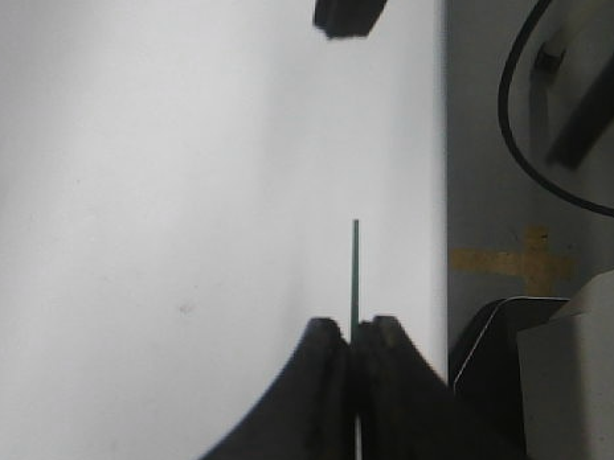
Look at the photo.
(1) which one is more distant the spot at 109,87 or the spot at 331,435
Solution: The spot at 109,87.
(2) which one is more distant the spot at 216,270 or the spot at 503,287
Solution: The spot at 503,287.
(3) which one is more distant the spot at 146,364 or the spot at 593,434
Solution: The spot at 593,434.
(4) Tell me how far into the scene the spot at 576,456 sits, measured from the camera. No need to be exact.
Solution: ~67 centimeters.
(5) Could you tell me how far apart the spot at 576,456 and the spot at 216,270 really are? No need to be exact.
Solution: ~54 centimeters.
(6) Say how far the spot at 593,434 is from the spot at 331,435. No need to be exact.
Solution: ~66 centimeters.
